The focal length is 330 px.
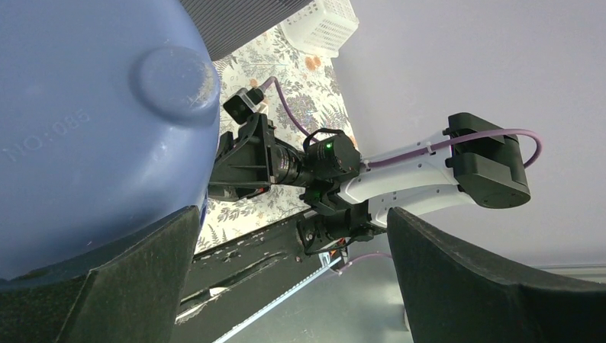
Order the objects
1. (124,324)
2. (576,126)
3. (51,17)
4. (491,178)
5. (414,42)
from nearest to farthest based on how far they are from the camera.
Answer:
(124,324) < (51,17) < (491,178) < (576,126) < (414,42)

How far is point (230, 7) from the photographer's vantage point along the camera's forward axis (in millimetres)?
467

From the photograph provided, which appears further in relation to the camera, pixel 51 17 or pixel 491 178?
pixel 491 178

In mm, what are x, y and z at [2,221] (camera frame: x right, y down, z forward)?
(-110, 18, 118)

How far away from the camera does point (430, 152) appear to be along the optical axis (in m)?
0.43

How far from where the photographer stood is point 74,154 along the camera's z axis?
0.13m

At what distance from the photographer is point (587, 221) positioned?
2.360 ft

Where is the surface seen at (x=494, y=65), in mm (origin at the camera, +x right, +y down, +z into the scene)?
(446, -247, 764)

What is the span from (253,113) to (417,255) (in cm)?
35.3

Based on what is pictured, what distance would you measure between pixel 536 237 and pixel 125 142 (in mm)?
917

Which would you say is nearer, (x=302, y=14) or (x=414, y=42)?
(x=302, y=14)

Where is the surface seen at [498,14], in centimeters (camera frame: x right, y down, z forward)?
(44.3, -35.5, 74.0)

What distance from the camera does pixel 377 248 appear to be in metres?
0.88

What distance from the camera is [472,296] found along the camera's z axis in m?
0.08

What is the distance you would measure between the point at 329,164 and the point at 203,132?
293 millimetres

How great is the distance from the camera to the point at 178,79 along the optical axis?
0.16 meters

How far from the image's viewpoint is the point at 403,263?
129 millimetres

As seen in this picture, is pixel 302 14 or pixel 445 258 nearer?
pixel 445 258

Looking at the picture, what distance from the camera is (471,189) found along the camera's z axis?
1.370 feet

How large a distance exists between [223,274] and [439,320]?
1.522 feet

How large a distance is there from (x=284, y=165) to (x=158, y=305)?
35.0 cm

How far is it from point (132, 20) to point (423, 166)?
375mm

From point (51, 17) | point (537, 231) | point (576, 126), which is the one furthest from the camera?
point (537, 231)
